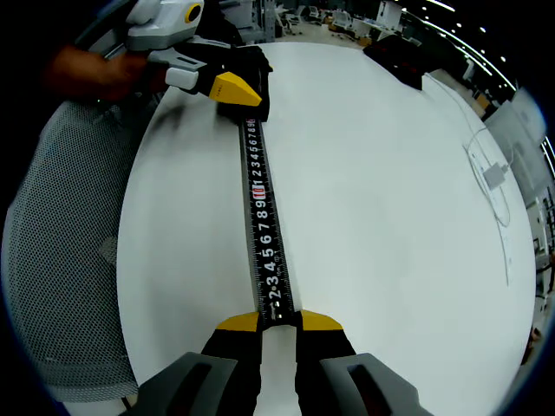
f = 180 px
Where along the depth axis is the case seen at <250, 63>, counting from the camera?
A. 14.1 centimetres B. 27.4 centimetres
A. 14.1 centimetres

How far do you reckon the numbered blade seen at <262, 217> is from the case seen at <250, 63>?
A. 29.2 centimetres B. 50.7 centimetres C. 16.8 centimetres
C. 16.8 centimetres

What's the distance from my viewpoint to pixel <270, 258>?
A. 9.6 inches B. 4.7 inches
B. 4.7 inches

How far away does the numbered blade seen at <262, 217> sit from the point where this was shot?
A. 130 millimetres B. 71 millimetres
A. 130 millimetres

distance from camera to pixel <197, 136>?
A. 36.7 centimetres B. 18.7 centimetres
B. 18.7 centimetres

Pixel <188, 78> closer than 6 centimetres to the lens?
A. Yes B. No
B. No

